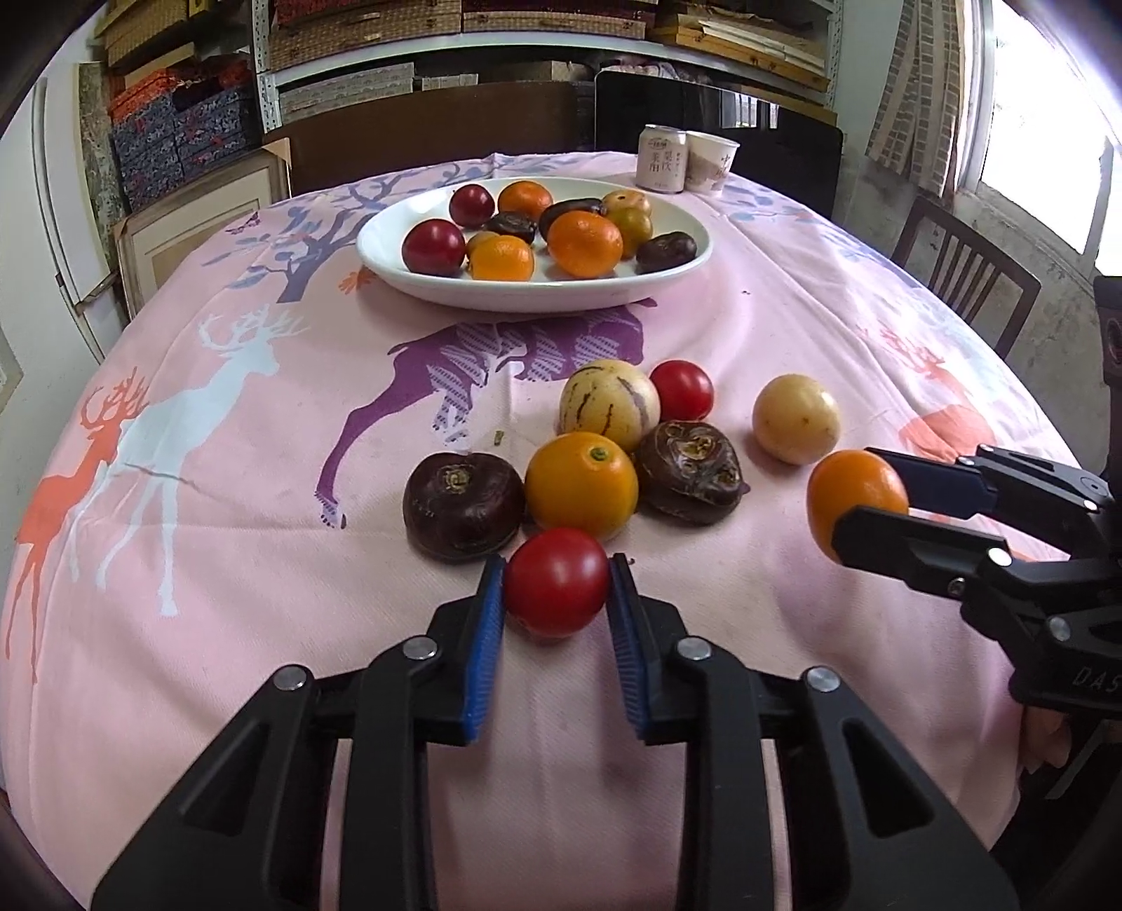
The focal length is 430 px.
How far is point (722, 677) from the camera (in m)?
0.067
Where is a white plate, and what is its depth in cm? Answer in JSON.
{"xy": [547, 292], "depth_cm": 19.8}
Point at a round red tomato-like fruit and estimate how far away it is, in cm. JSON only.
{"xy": [555, 583], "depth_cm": 10.7}
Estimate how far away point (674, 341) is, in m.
0.229
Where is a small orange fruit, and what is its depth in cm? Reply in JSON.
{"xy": [847, 478], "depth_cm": 10.4}
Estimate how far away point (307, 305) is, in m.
0.259
